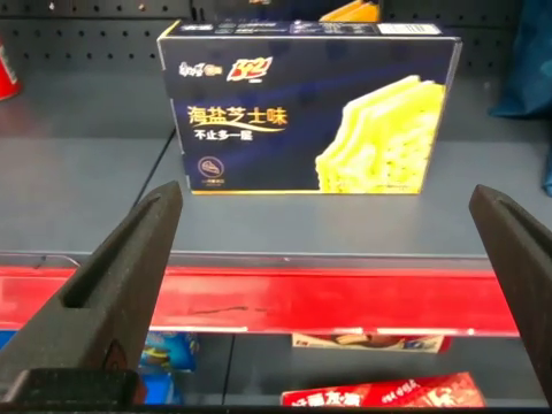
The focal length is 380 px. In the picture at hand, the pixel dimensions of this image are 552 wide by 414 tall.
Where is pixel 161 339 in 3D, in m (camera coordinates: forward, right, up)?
(0.559, -0.167, -0.195)

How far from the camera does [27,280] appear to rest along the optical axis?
0.766 ft

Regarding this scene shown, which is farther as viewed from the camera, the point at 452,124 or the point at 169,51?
the point at 452,124

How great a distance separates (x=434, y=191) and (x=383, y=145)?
60 mm

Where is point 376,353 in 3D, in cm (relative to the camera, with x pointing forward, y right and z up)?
(61.6, 17.0, -24.7)

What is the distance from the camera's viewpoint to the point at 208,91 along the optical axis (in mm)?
225

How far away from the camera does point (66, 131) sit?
1.167 ft

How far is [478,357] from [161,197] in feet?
2.183

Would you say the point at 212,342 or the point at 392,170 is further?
the point at 212,342

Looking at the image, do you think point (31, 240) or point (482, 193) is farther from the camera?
point (31, 240)

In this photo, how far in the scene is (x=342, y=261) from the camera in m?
0.222

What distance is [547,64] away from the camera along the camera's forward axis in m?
0.316

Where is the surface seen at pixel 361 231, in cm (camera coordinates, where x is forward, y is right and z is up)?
(23.8, 5.5, -1.6)

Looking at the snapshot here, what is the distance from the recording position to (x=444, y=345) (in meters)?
0.602

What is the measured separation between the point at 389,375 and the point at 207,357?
30.0 cm

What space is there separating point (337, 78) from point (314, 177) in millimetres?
71

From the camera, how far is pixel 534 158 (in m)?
0.293

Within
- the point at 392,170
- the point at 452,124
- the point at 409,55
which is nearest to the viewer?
the point at 409,55

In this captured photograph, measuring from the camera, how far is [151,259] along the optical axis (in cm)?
9.9

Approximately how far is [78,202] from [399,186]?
229mm

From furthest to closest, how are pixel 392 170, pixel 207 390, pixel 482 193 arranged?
pixel 207 390
pixel 392 170
pixel 482 193

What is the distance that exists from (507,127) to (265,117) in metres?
0.248

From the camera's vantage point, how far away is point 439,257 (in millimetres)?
219
